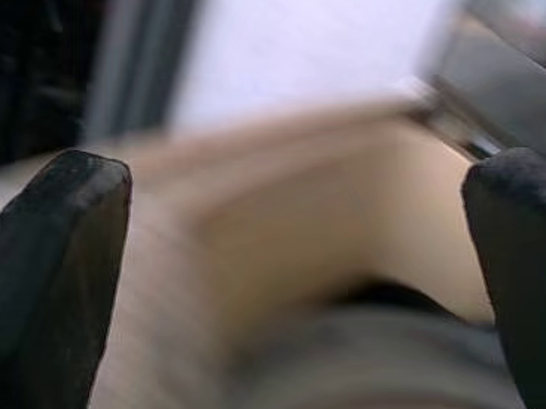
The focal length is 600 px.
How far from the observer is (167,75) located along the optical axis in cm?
70.2

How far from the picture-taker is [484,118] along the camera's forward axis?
0.38 meters

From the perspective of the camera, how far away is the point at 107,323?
0.308 ft

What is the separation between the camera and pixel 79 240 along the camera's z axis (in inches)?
2.86

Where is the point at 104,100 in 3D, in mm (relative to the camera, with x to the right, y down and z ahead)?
(-210, -131, 740)

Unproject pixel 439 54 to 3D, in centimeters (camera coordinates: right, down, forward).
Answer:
(11.0, -9.9, 39.1)

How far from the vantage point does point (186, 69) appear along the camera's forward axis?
0.70 meters

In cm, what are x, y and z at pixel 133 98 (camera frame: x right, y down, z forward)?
(-17.1, -13.0, 72.5)

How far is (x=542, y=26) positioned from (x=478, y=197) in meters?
0.29

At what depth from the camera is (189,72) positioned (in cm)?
70.8

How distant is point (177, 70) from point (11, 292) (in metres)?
0.67

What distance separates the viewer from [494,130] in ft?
1.22

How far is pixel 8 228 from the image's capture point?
0.07m

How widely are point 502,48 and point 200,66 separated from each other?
425 millimetres

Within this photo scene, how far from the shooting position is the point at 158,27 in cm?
68.5
